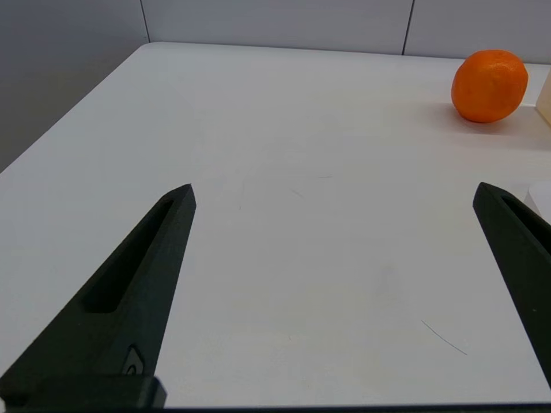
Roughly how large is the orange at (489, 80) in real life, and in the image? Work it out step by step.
True span ≈ 7.6 cm
Edge pixels: (489, 49), (489, 122)
Span in pixels = 122 − 49 = 73 px
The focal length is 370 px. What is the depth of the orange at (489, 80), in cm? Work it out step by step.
Distance = focal length × true span / span in pixels = 370 × 7.6 / 73 = 38.5 cm
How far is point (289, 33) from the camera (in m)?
0.575
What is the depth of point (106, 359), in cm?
6.4
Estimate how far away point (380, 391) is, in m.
0.193
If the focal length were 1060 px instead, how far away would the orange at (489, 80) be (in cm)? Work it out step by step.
Distance = focal length × true span / span in pixels = 1060 × 7.6 / 73 = 110.4 cm
